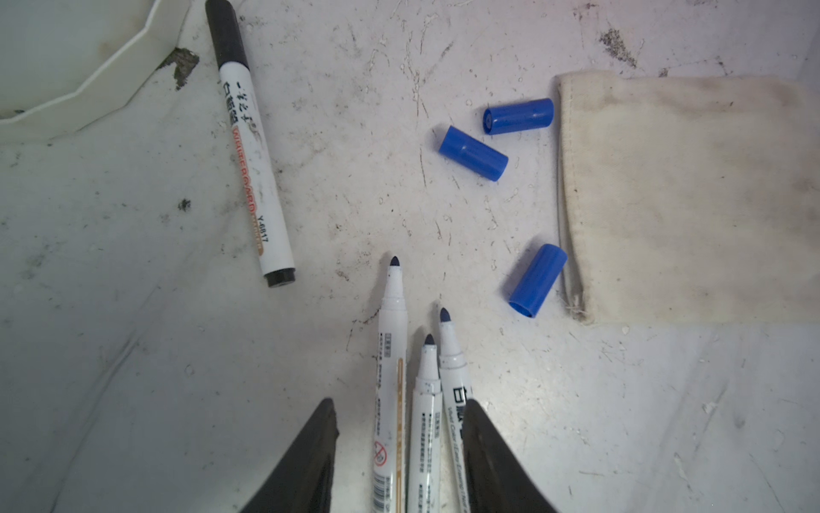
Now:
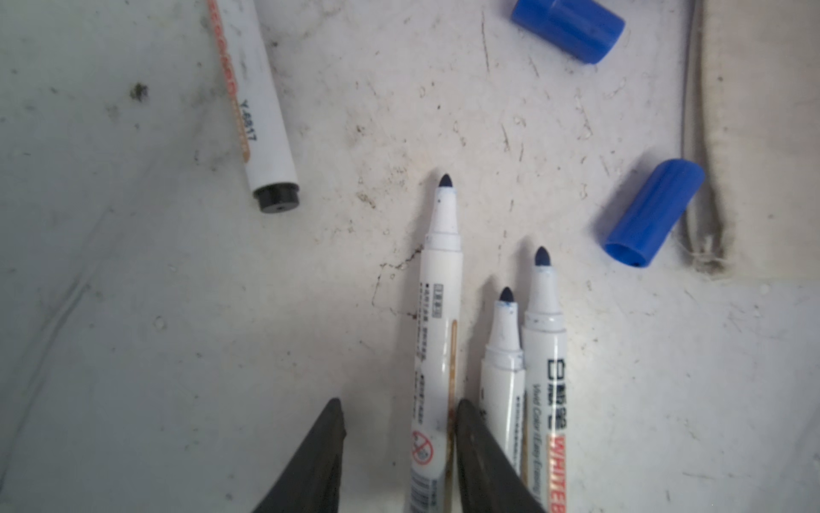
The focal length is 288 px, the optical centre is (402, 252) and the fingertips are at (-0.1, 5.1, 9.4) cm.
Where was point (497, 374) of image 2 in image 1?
[422, 398]
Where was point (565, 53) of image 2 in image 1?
[476, 173]
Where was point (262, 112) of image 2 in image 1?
[271, 220]
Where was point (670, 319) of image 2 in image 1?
[560, 353]
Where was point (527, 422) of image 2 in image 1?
[448, 435]
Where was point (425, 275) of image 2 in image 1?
[380, 328]
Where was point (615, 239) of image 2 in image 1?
[512, 298]
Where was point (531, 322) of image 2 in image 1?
[441, 362]
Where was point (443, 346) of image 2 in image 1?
[392, 377]
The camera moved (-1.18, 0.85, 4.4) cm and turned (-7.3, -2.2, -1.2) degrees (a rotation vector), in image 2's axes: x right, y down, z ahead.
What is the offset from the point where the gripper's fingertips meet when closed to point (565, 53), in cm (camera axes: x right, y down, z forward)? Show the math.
Match in image 1: (476, 173)
Lens distortion: small
Without the rotation = (476, 173) rotated by (7.3, 2.2, 1.2) degrees = (494, 133)
Disparity in y = 133 - 53 = 80 px
Pixels from centre = 133 - 252 = -119 px
Depth = (focal length * move down - pixels from centre * move ahead) / disparity = (288 * 0.85 - (-119) * 4.4) / 80 = (244.8 - (-523.6)) / 80 = 768.4 / 80 = 9.6 cm
Right of the camera: about 5.5 cm
Down from the camera: about -6.2 cm
From the fingertips = (right, down, depth) - fingertips = (5.5, -6.2, 9.6) - (-0.1, 5.1, 9.4) = (5.6, -11.3, 0.2) cm
Between the fingers? no
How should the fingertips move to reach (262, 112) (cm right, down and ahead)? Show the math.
Match in image 1: (271, 220)
Lens distortion: small, but non-square pixels can throw off triangulation
Depth by eye: about 8.7 cm
Right of the camera: about -4.2 cm
Down from the camera: about -3.9 cm
From the fingertips = (right, down, depth) - fingertips = (-4.2, -3.9, 8.7) - (-0.1, 5.1, 9.4) = (-4.1, -9.0, -0.7) cm
Between the fingers? no
